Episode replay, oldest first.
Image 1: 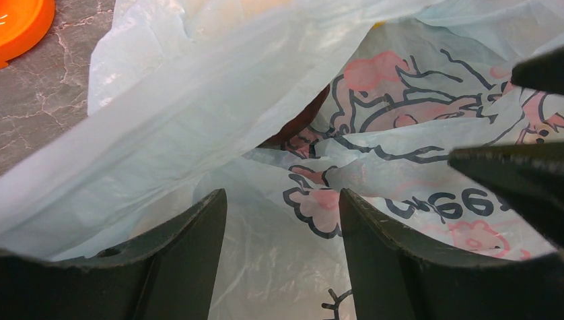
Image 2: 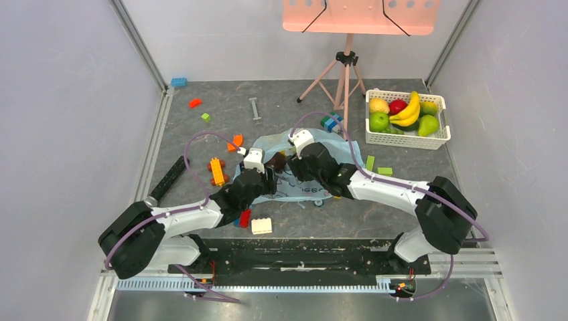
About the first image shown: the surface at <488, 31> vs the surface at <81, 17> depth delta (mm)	64
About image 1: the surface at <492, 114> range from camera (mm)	188
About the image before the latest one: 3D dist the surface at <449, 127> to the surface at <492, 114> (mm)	26
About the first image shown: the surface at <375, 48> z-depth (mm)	257
